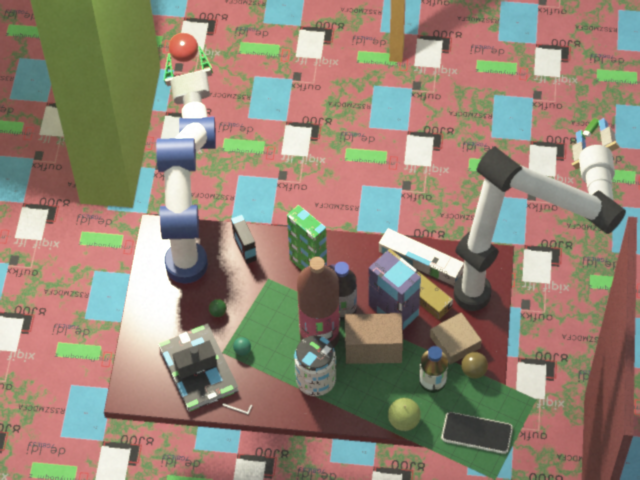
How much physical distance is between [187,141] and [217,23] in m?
1.56

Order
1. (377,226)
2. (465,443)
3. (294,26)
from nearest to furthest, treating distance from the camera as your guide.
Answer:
1. (465,443)
2. (377,226)
3. (294,26)

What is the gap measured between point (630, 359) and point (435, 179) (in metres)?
1.40

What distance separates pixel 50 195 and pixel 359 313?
1385 mm

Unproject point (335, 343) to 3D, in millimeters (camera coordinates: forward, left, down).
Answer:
(3855, -34, 227)

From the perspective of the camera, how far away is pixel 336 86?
5147 millimetres

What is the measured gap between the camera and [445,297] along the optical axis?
3.88 m

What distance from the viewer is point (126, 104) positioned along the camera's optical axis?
4.70 m

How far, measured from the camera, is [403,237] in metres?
3.97

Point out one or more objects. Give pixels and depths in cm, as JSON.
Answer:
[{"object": "ball", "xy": [242, 346], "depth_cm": 382.7}]

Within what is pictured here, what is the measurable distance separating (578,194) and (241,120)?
5.569 ft

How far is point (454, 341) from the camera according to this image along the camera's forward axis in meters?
3.82

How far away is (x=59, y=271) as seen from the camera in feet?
15.85

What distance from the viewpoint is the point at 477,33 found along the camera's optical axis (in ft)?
17.20

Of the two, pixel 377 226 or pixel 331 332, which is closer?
pixel 331 332

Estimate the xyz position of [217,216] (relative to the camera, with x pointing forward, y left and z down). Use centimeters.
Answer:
(491.6, 28.7, -6.6)

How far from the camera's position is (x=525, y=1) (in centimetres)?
530.3

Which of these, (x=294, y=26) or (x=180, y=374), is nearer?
(x=180, y=374)
